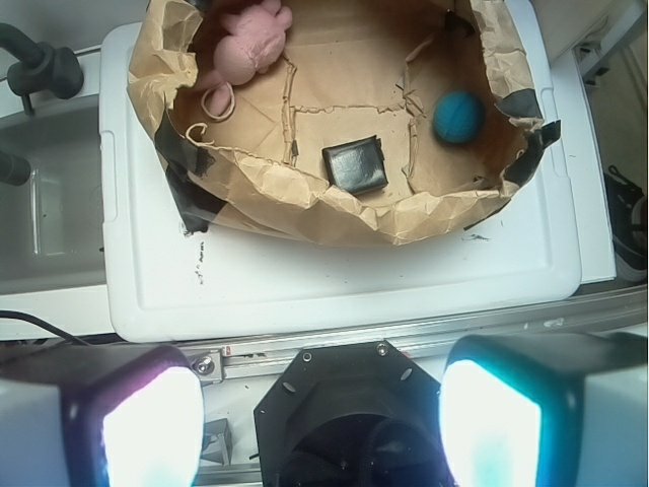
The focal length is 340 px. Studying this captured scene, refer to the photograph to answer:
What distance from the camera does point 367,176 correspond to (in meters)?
0.271

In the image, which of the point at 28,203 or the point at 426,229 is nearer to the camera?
the point at 426,229

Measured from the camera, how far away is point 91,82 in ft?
0.988

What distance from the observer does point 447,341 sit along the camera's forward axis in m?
0.280

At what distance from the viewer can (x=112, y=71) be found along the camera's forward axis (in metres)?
0.299

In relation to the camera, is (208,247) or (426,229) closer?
(426,229)

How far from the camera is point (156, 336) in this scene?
284 mm

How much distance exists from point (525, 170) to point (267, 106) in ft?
0.695

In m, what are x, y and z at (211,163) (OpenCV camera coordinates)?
(-0.052, -0.046, 0.180)

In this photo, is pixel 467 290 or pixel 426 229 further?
pixel 467 290

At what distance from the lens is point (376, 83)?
0.294 meters

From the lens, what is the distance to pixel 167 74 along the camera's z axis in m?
0.189

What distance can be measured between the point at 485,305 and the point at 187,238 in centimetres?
26.2

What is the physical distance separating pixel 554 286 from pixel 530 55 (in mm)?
213

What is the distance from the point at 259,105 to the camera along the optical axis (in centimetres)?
29.4

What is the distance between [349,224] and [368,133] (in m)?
0.139

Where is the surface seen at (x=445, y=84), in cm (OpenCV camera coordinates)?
(12.3, -14.6, 29.0)

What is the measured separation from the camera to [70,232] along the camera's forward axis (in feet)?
0.962

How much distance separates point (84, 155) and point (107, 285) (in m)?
0.123

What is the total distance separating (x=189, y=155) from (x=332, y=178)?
126 mm

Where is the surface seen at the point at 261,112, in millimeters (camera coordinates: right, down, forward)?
(-42, -121, 294)
